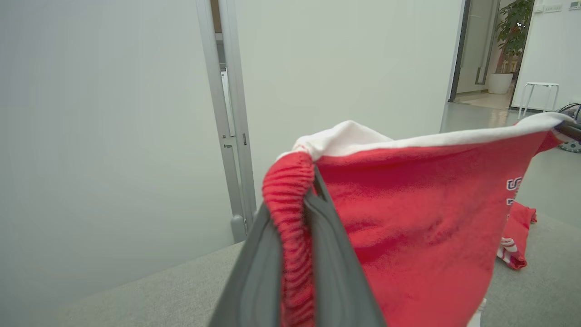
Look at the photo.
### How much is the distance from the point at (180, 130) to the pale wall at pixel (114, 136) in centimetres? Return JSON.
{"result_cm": 14.1}

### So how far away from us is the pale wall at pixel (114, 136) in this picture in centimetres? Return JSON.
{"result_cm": 49.5}

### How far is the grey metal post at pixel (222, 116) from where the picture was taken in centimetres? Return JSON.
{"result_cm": 58.7}

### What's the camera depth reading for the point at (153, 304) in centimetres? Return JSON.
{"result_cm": 30.0}

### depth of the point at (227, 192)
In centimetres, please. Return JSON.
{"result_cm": 66.4}

